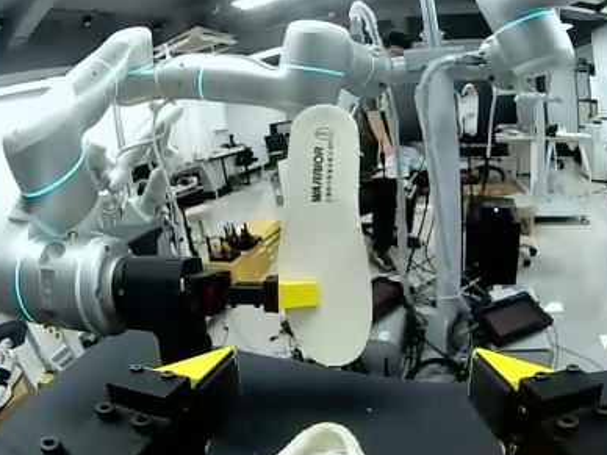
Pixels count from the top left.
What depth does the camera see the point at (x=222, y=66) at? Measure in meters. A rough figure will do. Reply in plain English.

The z-distance from the camera to the point at (x=222, y=66) is 0.54 meters.

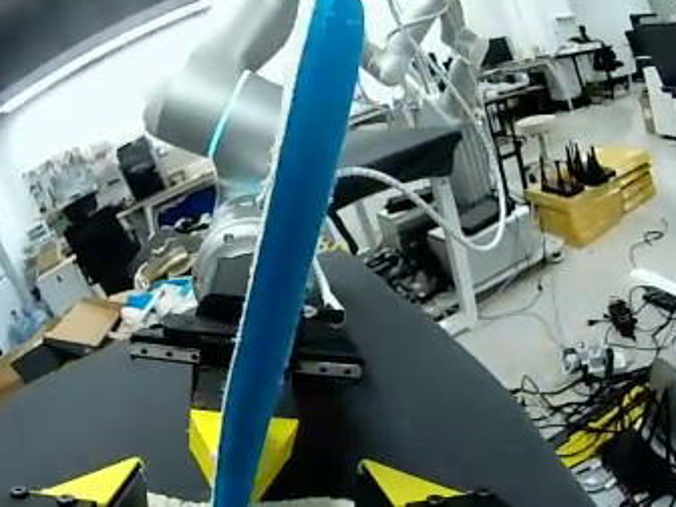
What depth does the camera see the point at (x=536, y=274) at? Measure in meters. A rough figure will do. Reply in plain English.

The z-distance from the camera to the point at (x=536, y=274) is 1.81 meters.

